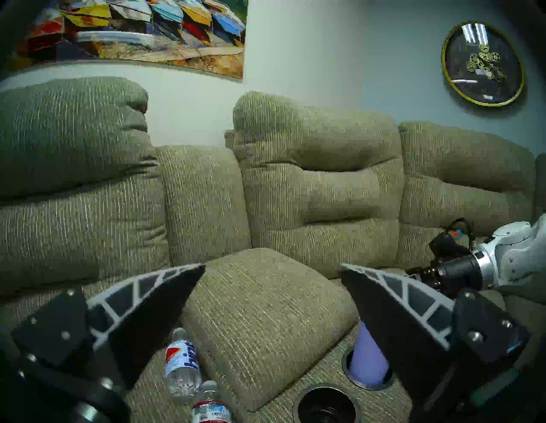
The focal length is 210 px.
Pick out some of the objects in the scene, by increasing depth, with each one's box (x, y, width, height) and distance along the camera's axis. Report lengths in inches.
1. clear plastic water bottle: [165, 327, 37, 76]; 12.6 in
2. beige striped couch: [0, 78, 544, 345]; 27.6 in

